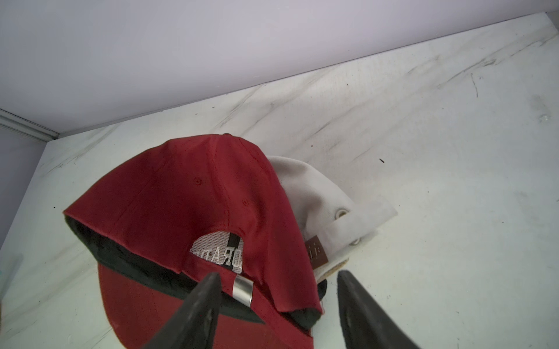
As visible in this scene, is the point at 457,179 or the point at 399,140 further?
the point at 399,140

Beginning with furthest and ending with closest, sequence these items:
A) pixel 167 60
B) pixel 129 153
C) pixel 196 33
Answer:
pixel 129 153 > pixel 167 60 > pixel 196 33

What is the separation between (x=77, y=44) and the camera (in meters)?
0.341

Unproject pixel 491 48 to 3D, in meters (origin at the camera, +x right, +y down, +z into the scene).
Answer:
(0.302, -0.159, 0.273)

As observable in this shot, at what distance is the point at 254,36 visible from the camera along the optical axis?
1.059 ft

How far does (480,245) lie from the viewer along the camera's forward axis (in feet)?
0.692

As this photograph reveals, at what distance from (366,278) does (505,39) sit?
36.1 centimetres

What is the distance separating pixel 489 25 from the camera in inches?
11.24

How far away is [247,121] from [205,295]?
0.319 meters

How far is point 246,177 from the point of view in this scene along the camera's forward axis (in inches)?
6.79

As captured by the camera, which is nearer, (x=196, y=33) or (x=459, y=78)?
(x=459, y=78)

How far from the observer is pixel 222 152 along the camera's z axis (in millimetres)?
184

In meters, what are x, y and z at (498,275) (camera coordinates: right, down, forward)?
(0.227, 0.101, 0.199)

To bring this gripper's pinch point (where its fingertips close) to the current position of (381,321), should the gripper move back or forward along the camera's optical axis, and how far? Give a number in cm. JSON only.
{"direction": "back", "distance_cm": 3.2}

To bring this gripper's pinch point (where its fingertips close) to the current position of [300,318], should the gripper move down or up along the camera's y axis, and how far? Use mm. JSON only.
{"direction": "down", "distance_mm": 38}

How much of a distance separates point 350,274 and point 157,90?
1.645 ft

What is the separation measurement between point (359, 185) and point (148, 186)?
0.246 metres

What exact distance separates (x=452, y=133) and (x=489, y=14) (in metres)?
0.191

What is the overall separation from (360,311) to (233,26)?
0.365m

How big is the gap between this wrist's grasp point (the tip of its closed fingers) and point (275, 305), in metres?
0.058

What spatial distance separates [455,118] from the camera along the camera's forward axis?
0.259 metres

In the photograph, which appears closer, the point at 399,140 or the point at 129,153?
the point at 399,140

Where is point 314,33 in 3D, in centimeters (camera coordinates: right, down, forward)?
(6.2, -20.7, 31.8)

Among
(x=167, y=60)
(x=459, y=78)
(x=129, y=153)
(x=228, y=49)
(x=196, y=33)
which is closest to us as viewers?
(x=459, y=78)

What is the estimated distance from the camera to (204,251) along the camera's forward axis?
21.4 centimetres

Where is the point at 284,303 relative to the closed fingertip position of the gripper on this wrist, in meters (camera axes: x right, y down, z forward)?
(0.005, 0.032, 0.034)

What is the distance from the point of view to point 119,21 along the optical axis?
0.306 m
